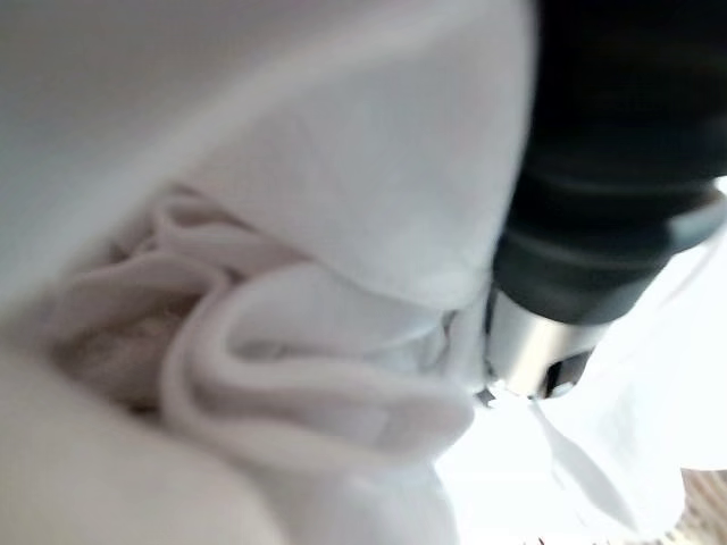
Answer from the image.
what's the real distance the spot at column 134, row 137 to the spot at column 233, row 137
Measure in mm.
20 mm

In this picture, how far from the camera is the spot at column 303, row 161? Measure in mm.
67 mm

need distance the spot at column 574, row 212 to the spot at column 206, row 399
Measure in mm.
79 mm

How far is the spot at column 134, row 137 from me, looking through this camera? Measure in mm.
68 mm

What depth would a depth sensor at the camera report for the spot at column 326, row 227? Measure in mm.
73 mm

Checking: how far is the spot at column 206, row 399 from my camera right now? Measure in mm.
70 mm

distance from camera to the spot at column 574, row 212? Measure in mm.
67 mm

